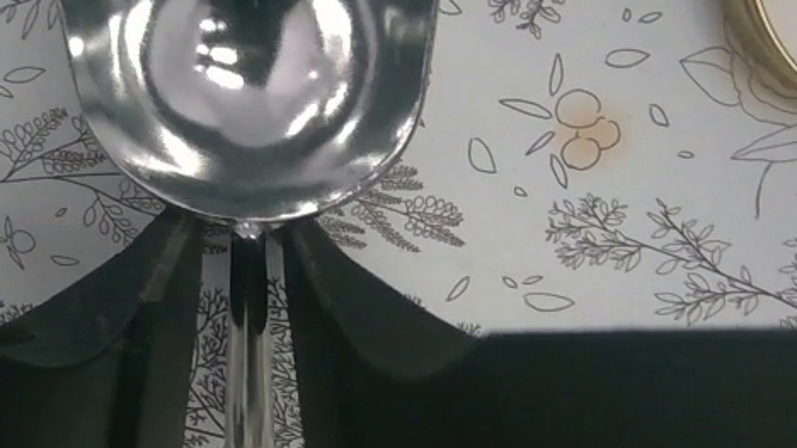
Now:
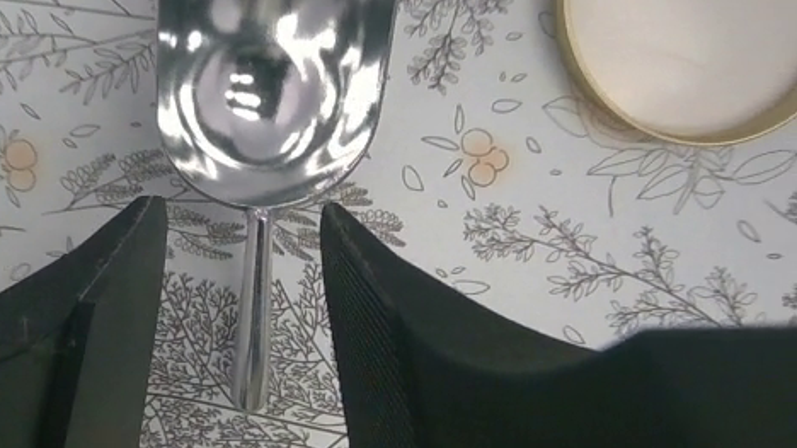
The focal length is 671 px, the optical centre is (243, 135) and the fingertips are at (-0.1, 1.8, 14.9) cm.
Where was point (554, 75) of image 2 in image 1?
[703, 16]
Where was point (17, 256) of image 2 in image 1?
out of view
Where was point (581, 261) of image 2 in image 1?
[705, 274]
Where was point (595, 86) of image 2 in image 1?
[764, 33]
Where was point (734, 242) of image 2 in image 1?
out of view
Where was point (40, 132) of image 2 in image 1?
out of view
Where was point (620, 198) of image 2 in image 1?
[774, 193]
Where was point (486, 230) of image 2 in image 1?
[577, 229]
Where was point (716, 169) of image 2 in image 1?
out of view
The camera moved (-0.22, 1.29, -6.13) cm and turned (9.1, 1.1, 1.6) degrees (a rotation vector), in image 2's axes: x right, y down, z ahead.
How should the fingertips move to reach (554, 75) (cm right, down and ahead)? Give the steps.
In image 1: (703, 16)
Lens distortion: small
With the camera's turn undone = (703, 16) rotated by (-9.1, -1.1, -1.6) degrees = (675, 112)
Disparity in x = 675 - 554 = 121 px
Pixels from centre = 675 - 243 = 432 px
Depth = (focal length * move right - pixels from centre * move ahead) / disparity = (671 * (-0.22) - 432 * (-6.13)) / 121 = (-147.62 - (-2648.16)) / 121 = 2500.54 / 121 = 20.7 cm
Right of the camera = (x - centre x) * depth / focal length = (554 - 243) * 20.7 / 671 = 9.6 cm
Down from the camera = (y - centre y) * depth / focal length = (75 - 135) * 20.7 / 671 = -1.9 cm
From the fingertips = (right, down, depth) - fingertips = (9.6, -1.9, 20.7) - (-0.1, 1.8, 14.9) = (9.7, -3.7, 5.8) cm
Between the fingers? no
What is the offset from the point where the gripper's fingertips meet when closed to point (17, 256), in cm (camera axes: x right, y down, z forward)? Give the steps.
In image 1: out of view, so can't triangulate
Estimated depth ≈ 21.2 cm
Right of the camera = (x - centre x) * depth / focal length = (17 - 243) * 21.2 / 671 = -7.1 cm
Down from the camera = (y - centre y) * depth / focal length = (256 - 135) * 21.2 / 671 = 3.8 cm
From the fingertips = (right, down, depth) - fingertips = (-7.1, 3.8, 21.2) - (-0.1, 1.8, 14.9) = (-7.0, 2.0, 6.3) cm
Between the fingers? no
